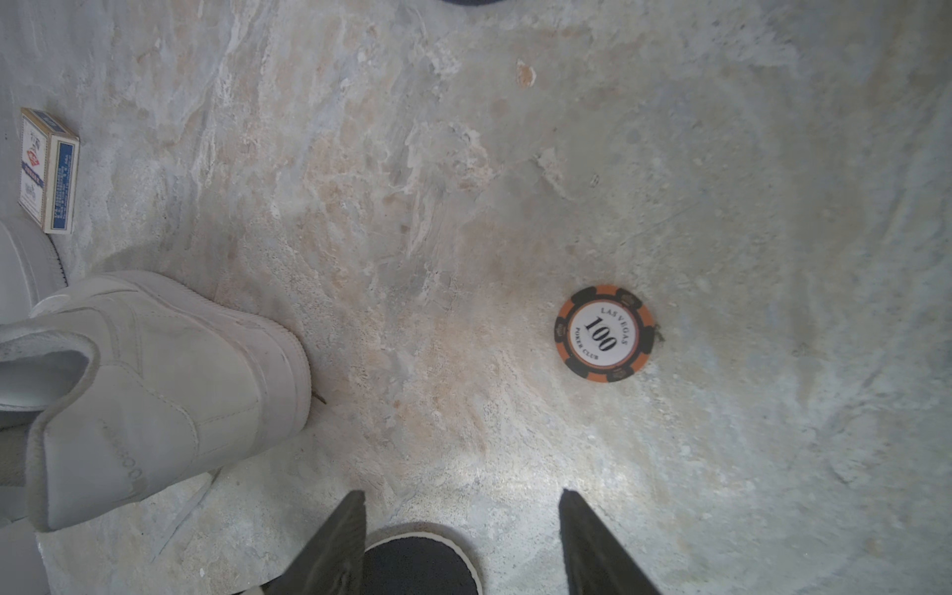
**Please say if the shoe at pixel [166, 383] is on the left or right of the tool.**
Left.

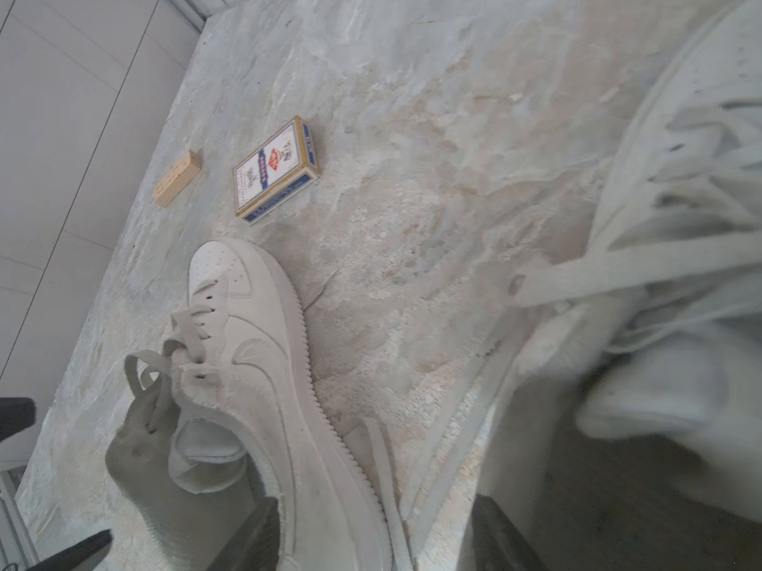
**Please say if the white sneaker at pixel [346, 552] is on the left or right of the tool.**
Left.

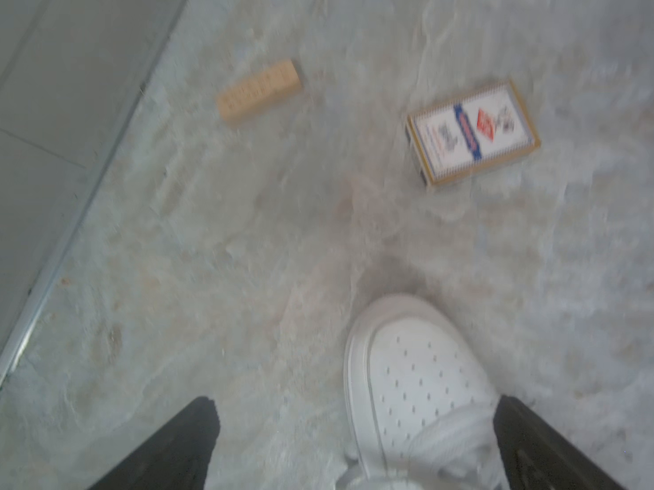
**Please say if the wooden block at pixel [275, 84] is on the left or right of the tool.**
Left.

